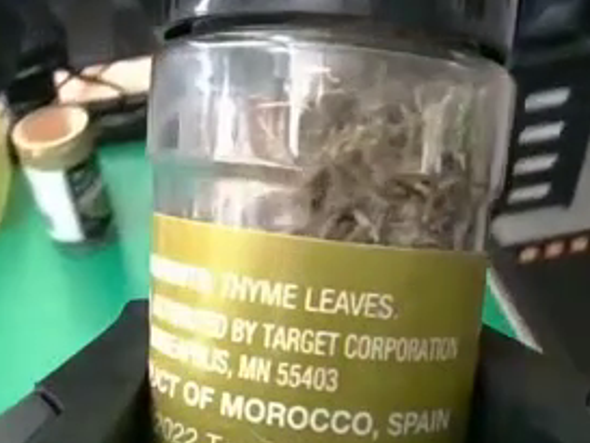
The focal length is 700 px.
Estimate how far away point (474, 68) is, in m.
0.076
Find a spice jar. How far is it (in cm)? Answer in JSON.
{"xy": [331, 122], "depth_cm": 7.2}
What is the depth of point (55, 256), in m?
0.607
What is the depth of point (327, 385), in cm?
7.2
